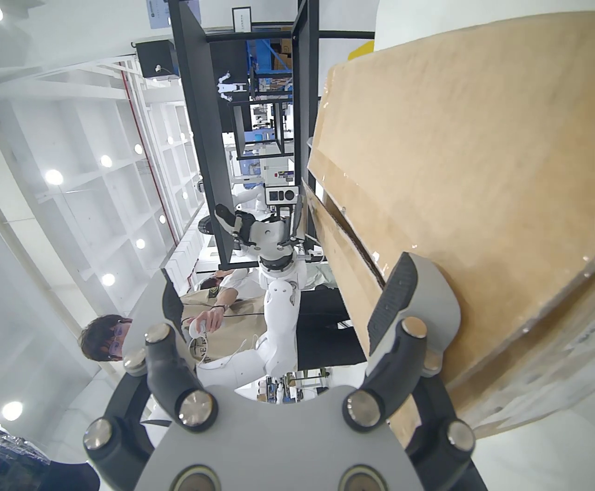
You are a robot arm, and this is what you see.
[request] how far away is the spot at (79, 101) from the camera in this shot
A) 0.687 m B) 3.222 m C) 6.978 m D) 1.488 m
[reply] B) 3.222 m
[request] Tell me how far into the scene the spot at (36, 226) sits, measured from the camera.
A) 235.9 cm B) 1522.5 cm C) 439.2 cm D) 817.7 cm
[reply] A) 235.9 cm
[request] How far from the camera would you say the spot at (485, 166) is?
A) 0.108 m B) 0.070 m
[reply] B) 0.070 m
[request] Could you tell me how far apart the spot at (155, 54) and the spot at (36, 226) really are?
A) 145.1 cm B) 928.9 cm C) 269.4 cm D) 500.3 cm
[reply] C) 269.4 cm
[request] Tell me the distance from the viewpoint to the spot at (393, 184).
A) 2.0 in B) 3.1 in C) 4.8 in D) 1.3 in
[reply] C) 4.8 in
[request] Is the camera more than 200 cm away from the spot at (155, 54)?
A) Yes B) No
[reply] A) Yes
